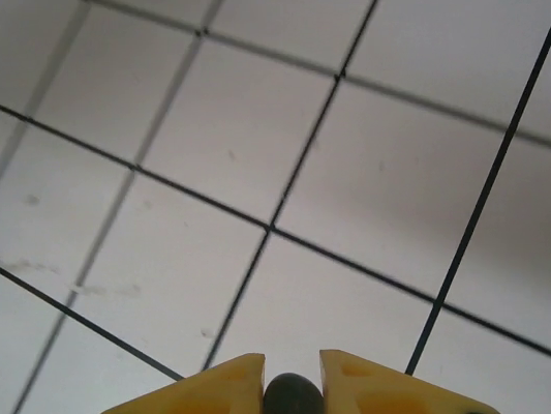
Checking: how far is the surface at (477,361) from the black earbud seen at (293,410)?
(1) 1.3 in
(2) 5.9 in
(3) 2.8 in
(2)
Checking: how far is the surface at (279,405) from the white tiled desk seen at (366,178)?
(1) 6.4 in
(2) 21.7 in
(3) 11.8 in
(1)
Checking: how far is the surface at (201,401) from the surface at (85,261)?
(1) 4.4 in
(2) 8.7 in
(2)
